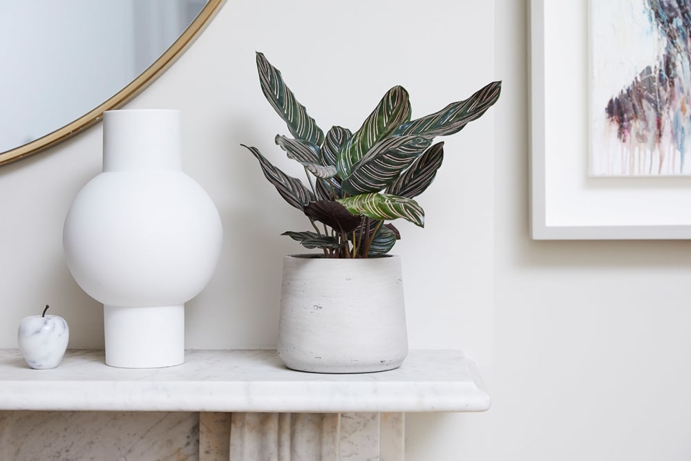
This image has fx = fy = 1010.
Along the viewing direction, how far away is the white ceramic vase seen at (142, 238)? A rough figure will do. 1.26 m
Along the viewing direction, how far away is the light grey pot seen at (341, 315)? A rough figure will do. 1.25 m
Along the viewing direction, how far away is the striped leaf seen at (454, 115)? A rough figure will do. 1.23 m
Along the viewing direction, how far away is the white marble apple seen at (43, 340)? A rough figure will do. 1.28 m
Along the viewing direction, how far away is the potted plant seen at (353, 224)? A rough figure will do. 1.26 m
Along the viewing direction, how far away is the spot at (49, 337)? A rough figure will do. 1.29 m
